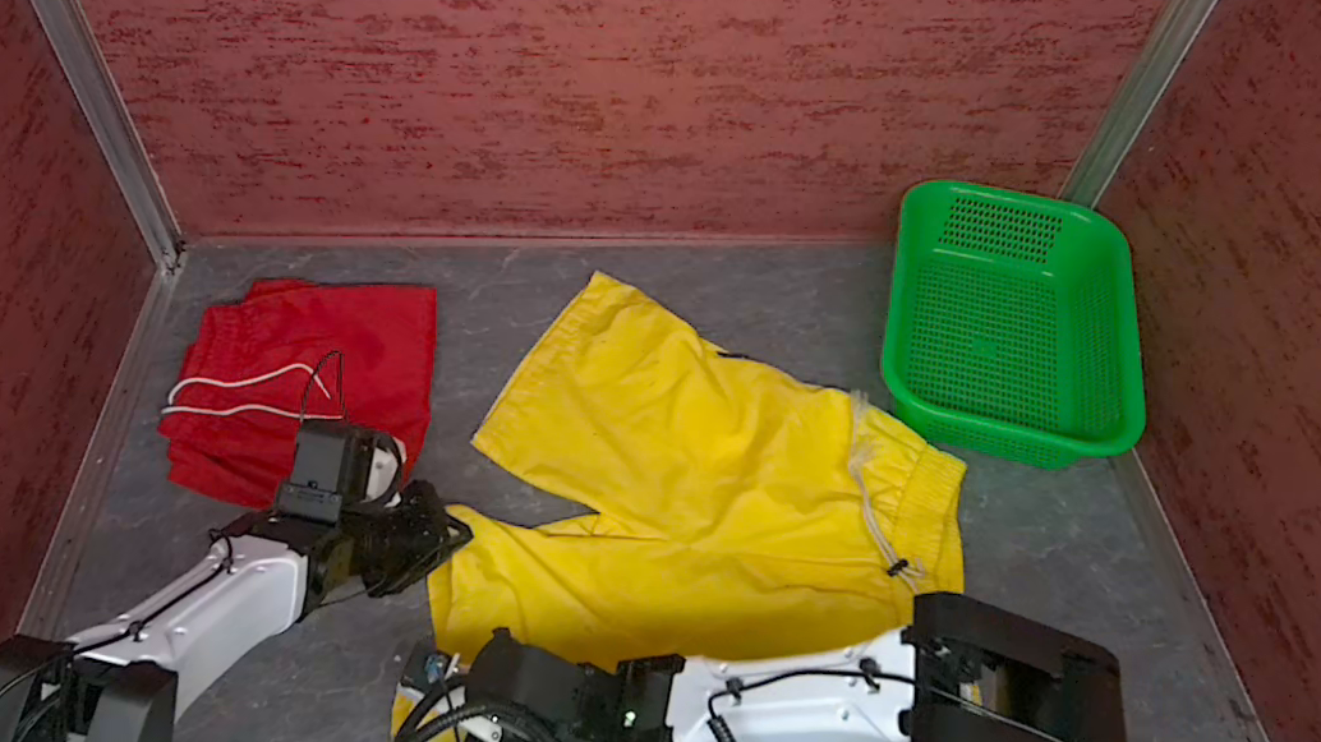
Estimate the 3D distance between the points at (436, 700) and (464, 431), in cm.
38.7
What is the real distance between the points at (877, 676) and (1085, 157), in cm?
90.3
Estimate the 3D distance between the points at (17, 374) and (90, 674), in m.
0.583
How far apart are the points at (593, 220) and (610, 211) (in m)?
0.027
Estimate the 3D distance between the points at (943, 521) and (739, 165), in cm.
48.9
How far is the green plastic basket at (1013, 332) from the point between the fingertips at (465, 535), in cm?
71.6
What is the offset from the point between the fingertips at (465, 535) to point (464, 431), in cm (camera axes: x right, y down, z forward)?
-1.6, -8.8, 12.8
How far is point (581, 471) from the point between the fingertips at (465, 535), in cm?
16.5
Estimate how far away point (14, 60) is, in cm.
94.5
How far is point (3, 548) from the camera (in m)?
0.929
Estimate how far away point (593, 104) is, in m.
1.093
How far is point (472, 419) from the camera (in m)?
1.058
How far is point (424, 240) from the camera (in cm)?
126.3
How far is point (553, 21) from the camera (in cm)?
100.7
